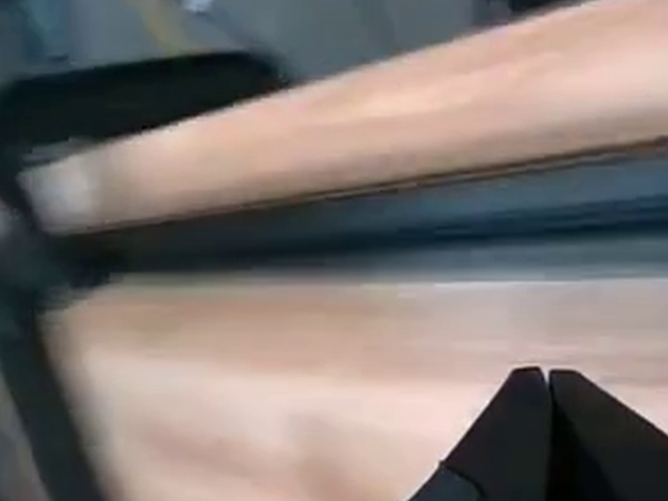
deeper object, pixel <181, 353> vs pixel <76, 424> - Pixel <76, 424>
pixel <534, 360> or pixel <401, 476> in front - Pixel <534, 360>
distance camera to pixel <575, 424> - 0.080 metres
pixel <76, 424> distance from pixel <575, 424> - 0.364 metres
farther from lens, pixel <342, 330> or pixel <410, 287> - Pixel <342, 330>
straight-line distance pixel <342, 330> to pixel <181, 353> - 0.099 metres
